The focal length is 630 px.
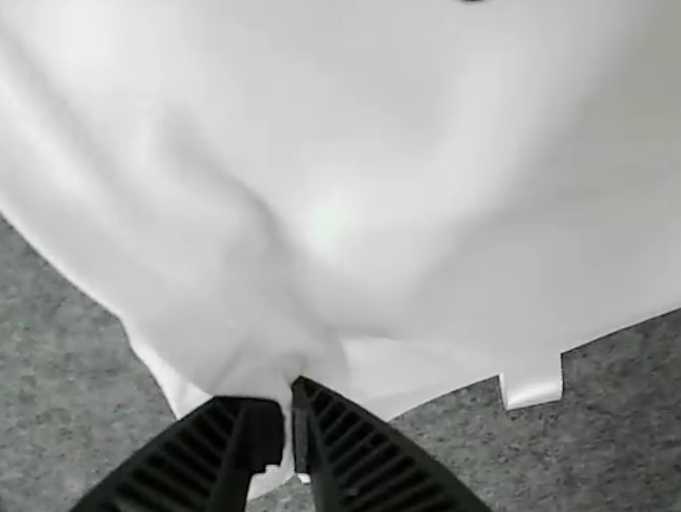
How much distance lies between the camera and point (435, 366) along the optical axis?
0.141m

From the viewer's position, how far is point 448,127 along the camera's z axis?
112 mm

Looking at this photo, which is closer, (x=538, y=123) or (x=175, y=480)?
(x=175, y=480)

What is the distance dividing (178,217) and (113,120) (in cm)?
2.0

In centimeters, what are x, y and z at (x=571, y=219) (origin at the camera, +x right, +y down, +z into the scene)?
(4.5, -0.7, 12.4)

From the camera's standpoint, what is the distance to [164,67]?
0.331ft

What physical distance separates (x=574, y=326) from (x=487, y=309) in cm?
2.1

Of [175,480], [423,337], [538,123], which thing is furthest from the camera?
[423,337]

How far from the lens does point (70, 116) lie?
0.103m

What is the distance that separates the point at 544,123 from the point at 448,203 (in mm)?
21

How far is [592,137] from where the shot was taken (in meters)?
0.116

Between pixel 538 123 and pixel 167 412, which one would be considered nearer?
pixel 538 123

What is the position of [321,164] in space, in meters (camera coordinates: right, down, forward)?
(-0.003, -0.016, 0.114)

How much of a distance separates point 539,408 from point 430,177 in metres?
0.078

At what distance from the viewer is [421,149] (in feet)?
0.372

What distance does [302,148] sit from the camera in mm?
112

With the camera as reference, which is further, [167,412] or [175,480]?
[167,412]

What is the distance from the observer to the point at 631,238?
0.128 m

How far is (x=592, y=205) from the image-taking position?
0.124m

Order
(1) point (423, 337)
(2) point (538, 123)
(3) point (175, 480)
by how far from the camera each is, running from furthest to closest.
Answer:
(1) point (423, 337)
(2) point (538, 123)
(3) point (175, 480)

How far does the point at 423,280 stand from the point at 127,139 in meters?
0.061

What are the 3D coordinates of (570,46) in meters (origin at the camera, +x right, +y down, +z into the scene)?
(0.038, -0.034, 0.107)

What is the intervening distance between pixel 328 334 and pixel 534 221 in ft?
0.153
